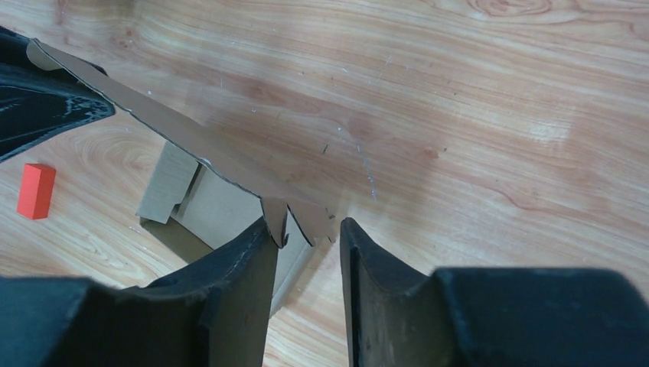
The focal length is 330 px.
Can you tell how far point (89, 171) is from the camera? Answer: 30.4 cm
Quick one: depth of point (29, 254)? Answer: 33.2 cm
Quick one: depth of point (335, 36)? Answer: 22.9 cm
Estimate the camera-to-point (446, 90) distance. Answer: 20.7 cm
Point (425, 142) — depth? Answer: 21.1 cm
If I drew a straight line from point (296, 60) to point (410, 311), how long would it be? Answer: 22.2 cm
